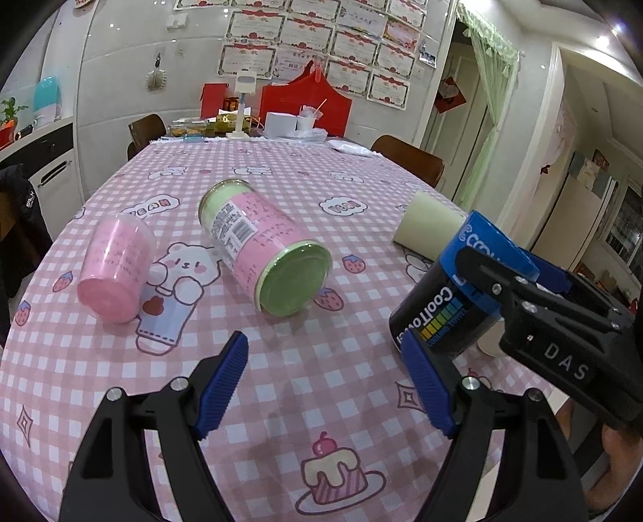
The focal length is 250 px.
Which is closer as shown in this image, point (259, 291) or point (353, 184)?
point (259, 291)

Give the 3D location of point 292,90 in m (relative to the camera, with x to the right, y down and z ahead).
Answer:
(-0.132, -0.768, 0.862)

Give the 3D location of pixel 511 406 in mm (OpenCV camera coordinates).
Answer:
(66, 48, 57)

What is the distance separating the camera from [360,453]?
0.390ft

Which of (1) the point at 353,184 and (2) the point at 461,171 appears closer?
(1) the point at 353,184

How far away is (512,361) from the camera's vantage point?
7.71 inches

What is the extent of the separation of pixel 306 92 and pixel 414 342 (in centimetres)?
112.0

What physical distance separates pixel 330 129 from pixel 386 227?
900mm

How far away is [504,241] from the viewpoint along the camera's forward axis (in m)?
0.107

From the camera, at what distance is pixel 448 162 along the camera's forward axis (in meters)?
1.998

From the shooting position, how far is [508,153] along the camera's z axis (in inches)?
60.86

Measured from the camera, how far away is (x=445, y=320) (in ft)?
0.462

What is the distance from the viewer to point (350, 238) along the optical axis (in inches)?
12.29

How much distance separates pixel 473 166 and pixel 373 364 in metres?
2.228

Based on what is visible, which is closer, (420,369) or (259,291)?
(420,369)

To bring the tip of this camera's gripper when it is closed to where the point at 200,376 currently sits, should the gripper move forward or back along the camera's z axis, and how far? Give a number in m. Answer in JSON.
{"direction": "back", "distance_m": 0.055}

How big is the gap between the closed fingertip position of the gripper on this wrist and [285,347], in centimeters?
5.4

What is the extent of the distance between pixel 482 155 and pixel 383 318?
2208mm

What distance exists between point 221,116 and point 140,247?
2.593ft

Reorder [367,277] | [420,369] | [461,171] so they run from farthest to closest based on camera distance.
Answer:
[461,171]
[367,277]
[420,369]

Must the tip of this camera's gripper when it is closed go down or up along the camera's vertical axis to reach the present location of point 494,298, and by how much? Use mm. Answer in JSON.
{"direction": "up", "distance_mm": 21}

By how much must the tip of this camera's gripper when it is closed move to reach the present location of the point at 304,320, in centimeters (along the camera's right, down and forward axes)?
(-1.5, 0.7, 6.5)

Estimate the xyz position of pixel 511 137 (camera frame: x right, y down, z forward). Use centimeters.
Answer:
(163.7, -114.7, 146.0)

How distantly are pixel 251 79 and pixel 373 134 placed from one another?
3.093ft

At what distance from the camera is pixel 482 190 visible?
1.886m

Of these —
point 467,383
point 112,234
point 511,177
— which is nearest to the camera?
point 467,383

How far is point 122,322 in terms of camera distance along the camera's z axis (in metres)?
0.141
